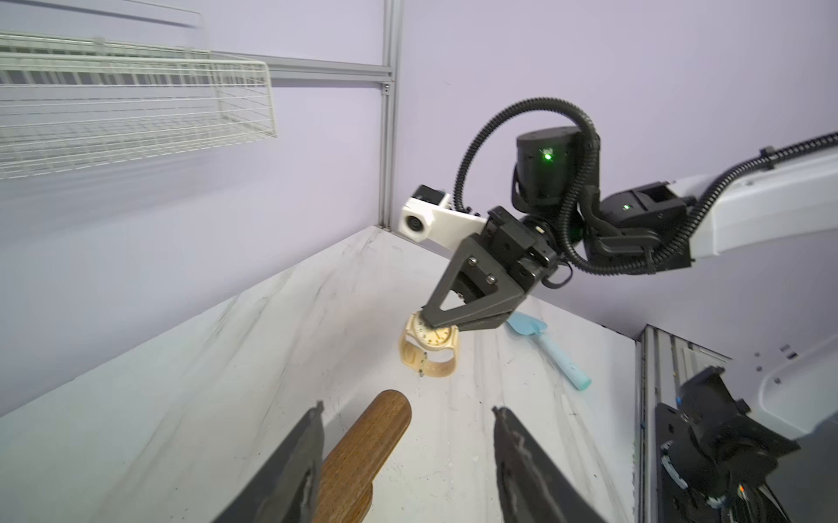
<question>What's the straight-line gap from fingertip to the cream watch at pixel 428,345, in centimetres?</question>
<answer>12.7 cm.</answer>
